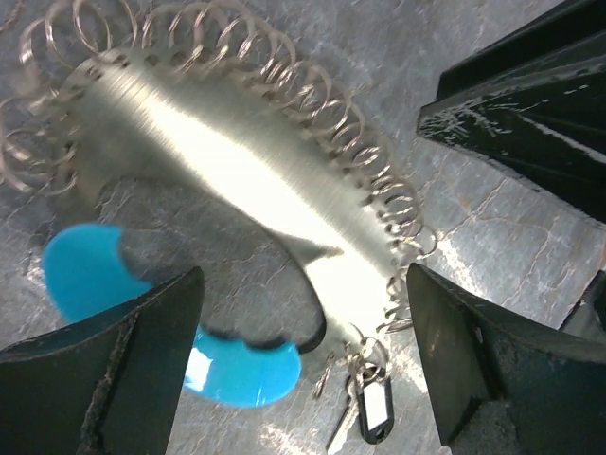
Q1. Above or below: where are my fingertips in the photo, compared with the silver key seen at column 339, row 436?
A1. above

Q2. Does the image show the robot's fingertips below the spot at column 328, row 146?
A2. yes

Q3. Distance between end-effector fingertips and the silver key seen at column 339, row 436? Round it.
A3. approx. 11 centimetres

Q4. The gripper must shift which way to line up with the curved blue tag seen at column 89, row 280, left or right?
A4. left

